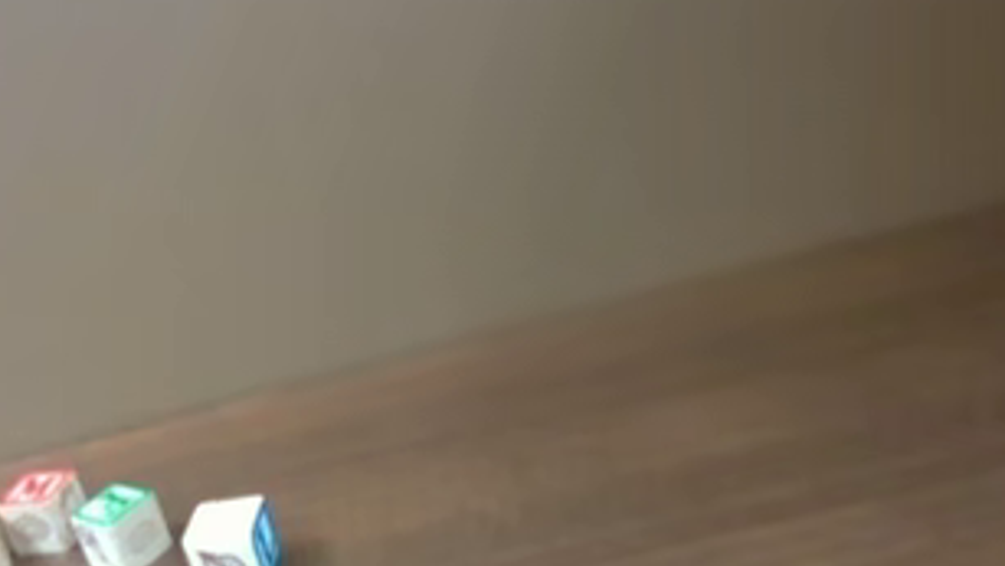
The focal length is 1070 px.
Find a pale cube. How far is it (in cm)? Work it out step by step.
Location: (122, 531)
Endpoints: (82, 549), (161, 510)
Size in the image = √((161 − 82)² + (549 − 510)²) = 88 px
Actual size ≈ 4.1 cm
Distance from the camera = focal length × actual size / size in the image = 1070 × 4.1 / 88 = 49.9 cm
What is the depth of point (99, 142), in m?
0.578
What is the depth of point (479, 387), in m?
0.592
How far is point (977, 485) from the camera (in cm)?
42.4
